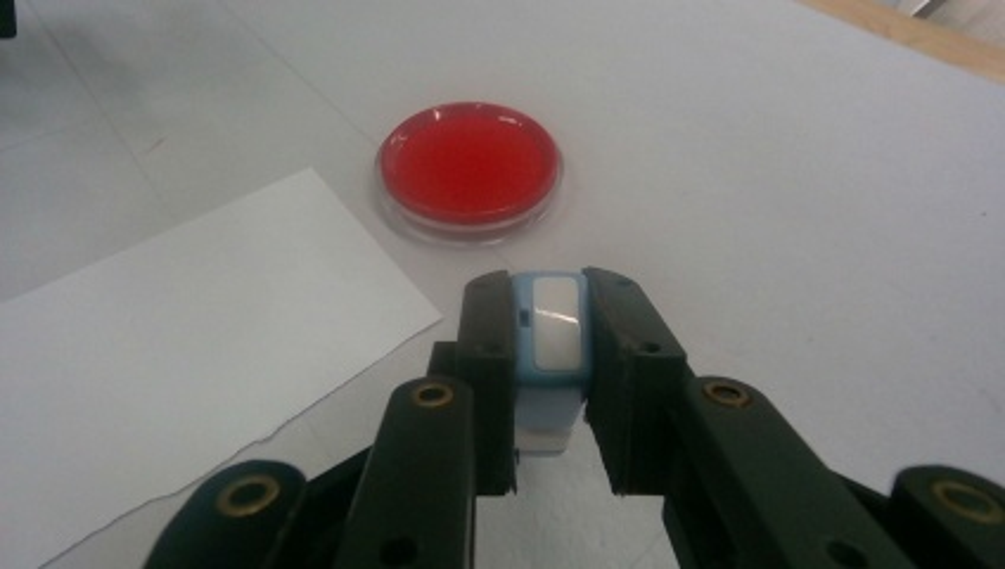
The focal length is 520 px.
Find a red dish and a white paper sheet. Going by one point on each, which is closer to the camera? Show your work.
Red dish: pixel (470, 169), depth ~ 21.8 cm
White paper sheet: pixel (178, 344), depth ~ 17.9 cm
Compare the depths: 17.9 < 21.8
Closer to the camera: white paper sheet
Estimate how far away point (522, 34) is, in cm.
31.1
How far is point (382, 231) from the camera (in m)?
0.213
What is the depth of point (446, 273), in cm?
20.0
